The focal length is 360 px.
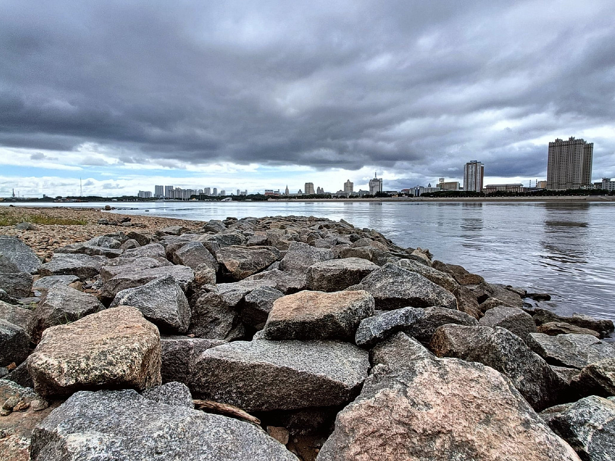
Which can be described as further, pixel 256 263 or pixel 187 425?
pixel 256 263

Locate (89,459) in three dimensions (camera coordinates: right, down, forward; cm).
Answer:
(-89, 93, 143)

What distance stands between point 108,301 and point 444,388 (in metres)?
3.80

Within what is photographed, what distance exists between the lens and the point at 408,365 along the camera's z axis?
226 centimetres

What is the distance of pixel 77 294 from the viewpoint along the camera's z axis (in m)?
3.49

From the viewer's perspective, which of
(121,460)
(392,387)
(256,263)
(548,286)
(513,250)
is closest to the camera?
(121,460)

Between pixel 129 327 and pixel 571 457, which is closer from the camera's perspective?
pixel 571 457

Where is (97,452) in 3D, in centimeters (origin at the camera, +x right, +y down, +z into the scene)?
(-87, 92, 146)

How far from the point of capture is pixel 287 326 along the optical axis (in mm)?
2917

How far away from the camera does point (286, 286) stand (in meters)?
4.66

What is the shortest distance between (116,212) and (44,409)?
40.2m

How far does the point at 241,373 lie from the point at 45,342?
1225mm

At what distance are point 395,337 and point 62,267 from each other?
5347mm

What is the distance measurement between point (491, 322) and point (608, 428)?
2.74 meters

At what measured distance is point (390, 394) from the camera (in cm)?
201

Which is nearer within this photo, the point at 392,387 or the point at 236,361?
the point at 392,387

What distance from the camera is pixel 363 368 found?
2528 millimetres

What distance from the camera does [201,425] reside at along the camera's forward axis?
1.76 meters

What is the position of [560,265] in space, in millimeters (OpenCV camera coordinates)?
(7936, 1112, 11784)

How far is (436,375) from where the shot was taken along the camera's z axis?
2.09m

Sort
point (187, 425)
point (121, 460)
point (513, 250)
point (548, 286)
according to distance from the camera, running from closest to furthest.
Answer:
point (121, 460)
point (187, 425)
point (548, 286)
point (513, 250)

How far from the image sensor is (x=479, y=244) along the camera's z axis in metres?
16.6

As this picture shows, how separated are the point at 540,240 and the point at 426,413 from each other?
62.9ft
